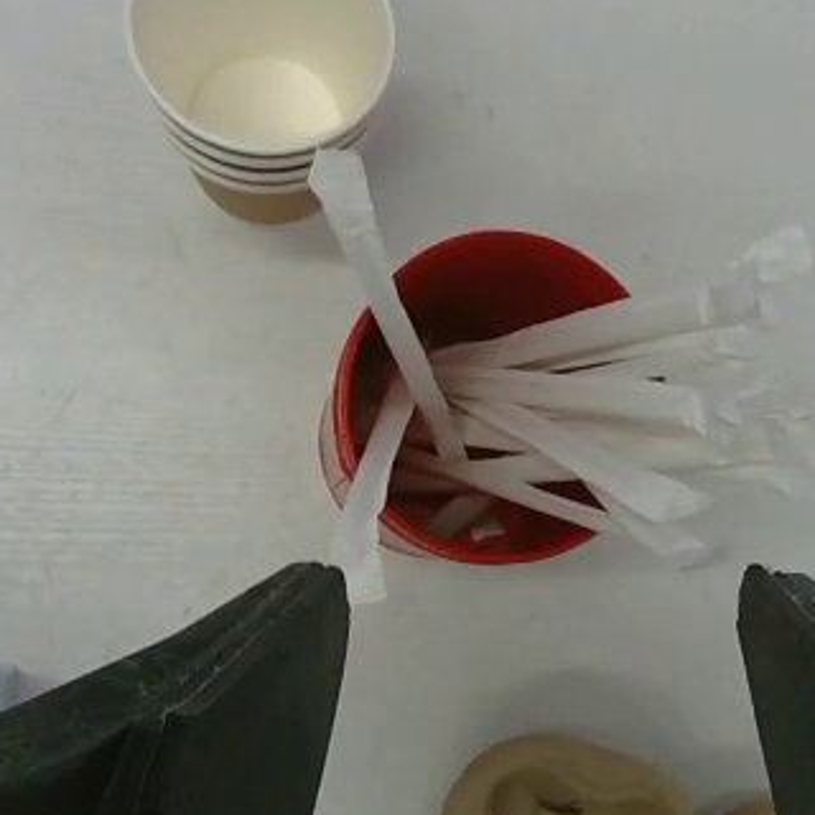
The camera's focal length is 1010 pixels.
- jaw tip to the red cup at column 474, row 258 distance: 19.8 centimeters
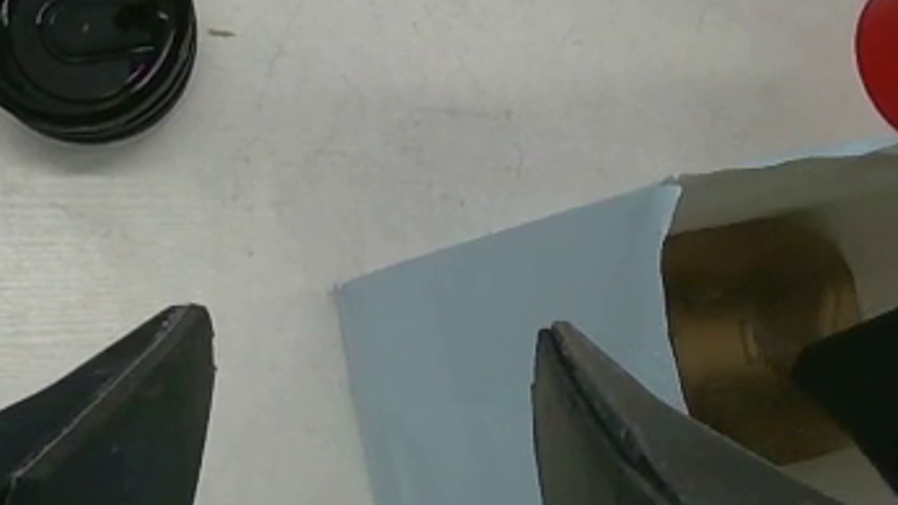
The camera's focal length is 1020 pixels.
- jaw tip to the black lids at column 76, row 22 distance: 29.9 centimeters
